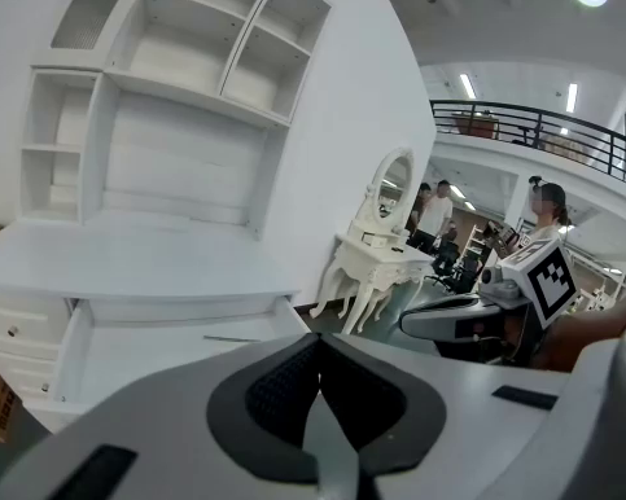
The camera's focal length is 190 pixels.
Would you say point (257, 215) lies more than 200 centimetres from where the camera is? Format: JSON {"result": false}
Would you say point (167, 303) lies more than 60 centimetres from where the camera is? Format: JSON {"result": false}
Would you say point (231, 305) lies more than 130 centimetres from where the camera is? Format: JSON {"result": false}
